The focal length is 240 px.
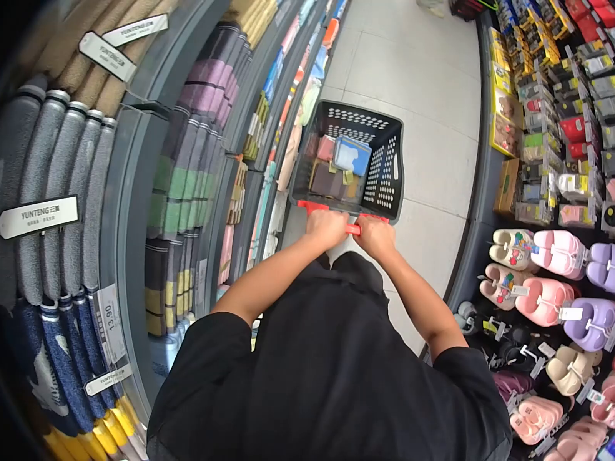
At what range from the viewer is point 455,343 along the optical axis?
348mm

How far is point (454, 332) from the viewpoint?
0.36m

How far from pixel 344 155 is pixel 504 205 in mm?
1215

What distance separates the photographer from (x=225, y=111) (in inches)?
16.38

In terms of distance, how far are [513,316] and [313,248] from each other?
1.45m

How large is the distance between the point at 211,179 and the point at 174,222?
5.13 inches

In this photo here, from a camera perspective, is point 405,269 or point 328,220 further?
point 328,220

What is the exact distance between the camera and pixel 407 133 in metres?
1.47

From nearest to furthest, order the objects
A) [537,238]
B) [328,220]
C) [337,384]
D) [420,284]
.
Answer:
[337,384] < [420,284] < [328,220] < [537,238]

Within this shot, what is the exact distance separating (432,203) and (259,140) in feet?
4.31

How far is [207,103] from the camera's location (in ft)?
1.09

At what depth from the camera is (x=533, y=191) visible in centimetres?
100.2

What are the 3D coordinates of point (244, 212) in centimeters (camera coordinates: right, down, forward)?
(-19.9, -5.6, 72.8)

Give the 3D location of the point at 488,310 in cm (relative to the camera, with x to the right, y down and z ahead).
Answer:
(120.7, 54.0, 117.6)

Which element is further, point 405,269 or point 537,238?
point 537,238

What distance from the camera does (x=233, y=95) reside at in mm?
421

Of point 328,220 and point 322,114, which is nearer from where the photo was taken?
point 328,220

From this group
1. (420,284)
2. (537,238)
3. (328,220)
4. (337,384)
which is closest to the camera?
(337,384)

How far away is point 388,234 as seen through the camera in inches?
20.42

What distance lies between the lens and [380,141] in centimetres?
116.1

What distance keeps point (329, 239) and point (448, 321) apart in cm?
30.9

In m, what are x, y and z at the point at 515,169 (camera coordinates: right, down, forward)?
(1.477, -0.465, 1.166)

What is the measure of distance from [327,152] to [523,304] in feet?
4.59
